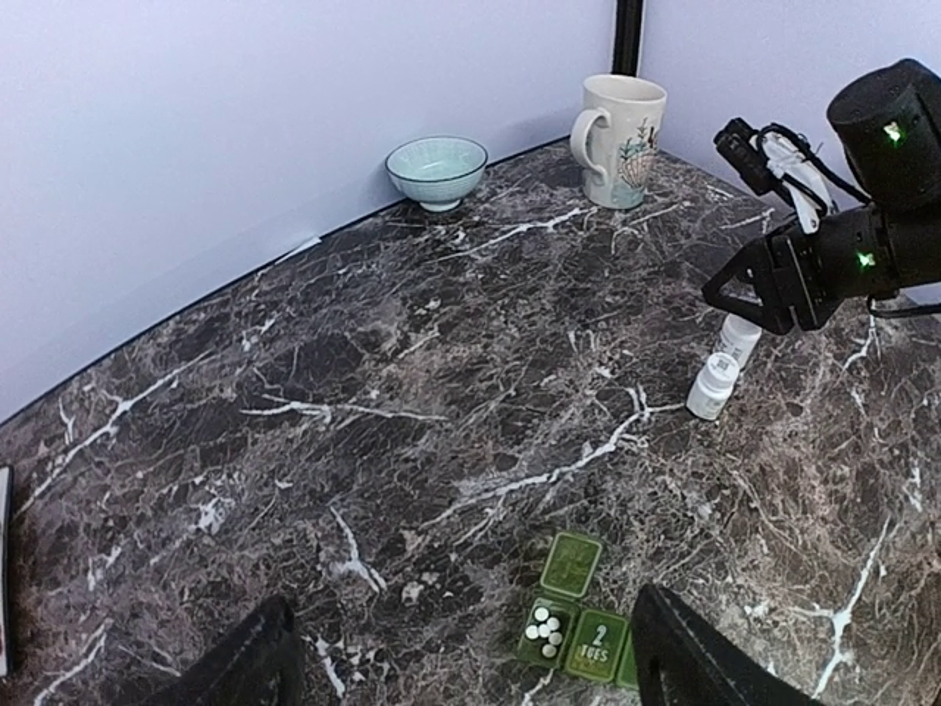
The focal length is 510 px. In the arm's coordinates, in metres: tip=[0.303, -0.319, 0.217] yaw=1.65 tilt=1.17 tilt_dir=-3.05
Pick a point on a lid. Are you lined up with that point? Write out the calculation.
Lid: at (566, 574)
Going straight down, the gripper lands at: (477, 696)
Gap right in the image ~ 0.051 m
Gap up in the image ~ 0.065 m
Image right, in the arm's axes = (cos(yaw), sin(yaw)) = (cos(1.65), sin(1.65)) = (-0.079, 0.997)
Image up, in the arm's axes = (-sin(yaw), cos(yaw)) = (-0.997, -0.079)
Move = gap right * image right + gap up * image up = 0.051 * (-0.079, 0.997) + 0.065 * (-0.997, -0.079) = (-0.069, 0.046) m
Target = tip + move = (0.303, -0.319) + (-0.069, 0.046) = (0.234, -0.273) m
Distance to move = sqrt((-0.069)**2 + 0.046**2) = 0.083 m
Lined up (within 0.02 m)? 0.083 >= 0.02, so no
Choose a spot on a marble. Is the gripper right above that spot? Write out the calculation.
Marble: at (360, 434)
Going straight down, the gripper lands at: (477, 696)
Gap right in the image ~ -0.084 m
Gap up in the image ~ 0.185 m
Image right, in the arm's axes = (cos(yaw), sin(yaw)) = (cos(1.65), sin(1.65)) = (-0.079, 0.997)
Image up, in the arm's axes = (-sin(yaw), cos(yaw)) = (-0.997, -0.079)
Move = gap right * image right + gap up * image up = -0.084 * (-0.079, 0.997) + 0.185 * (-0.997, -0.079) = (-0.178, -0.098) m
Target = tip + move = (0.303, -0.319) + (-0.178, -0.098) = (0.125, -0.417) m
Distance to move = sqrt((-0.178)**2 + (-0.098)**2) = 0.203 m
Lined up (within 0.02 m)? 0.203 >= 0.02, so no
